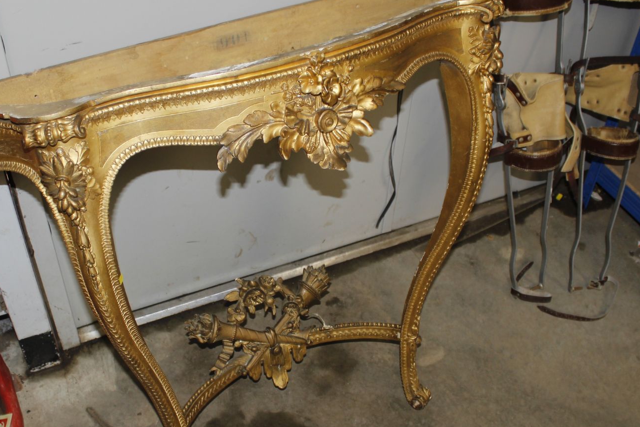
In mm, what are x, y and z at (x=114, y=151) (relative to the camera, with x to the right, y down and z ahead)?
(-385, -117, 1165)

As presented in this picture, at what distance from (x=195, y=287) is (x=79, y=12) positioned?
103 cm

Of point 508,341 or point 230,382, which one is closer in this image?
point 230,382

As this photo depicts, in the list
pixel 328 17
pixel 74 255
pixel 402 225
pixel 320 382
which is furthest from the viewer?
pixel 402 225

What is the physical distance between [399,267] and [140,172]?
1.09m

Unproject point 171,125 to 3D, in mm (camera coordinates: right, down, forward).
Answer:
(-282, -166, 1187)

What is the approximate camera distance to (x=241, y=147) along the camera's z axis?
1.22 metres

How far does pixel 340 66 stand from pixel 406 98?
891 millimetres

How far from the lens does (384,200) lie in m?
2.37

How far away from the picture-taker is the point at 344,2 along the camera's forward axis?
5.50 feet

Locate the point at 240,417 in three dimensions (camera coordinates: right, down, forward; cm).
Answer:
(-24, 61, 188)

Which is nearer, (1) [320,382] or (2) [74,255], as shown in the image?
(2) [74,255]

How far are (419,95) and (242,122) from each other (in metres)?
1.05

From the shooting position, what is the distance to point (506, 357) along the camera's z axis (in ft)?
6.93

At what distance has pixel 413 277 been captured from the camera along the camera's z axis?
7.05 feet

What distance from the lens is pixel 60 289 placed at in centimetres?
185

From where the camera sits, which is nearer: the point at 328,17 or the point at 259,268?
the point at 328,17

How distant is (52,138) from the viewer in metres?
1.08

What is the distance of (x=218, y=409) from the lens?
190cm

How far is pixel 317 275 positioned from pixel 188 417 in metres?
0.57

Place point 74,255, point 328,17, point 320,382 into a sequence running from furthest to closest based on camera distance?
point 320,382, point 328,17, point 74,255

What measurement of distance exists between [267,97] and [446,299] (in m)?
1.33

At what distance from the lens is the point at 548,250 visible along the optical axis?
8.12 feet
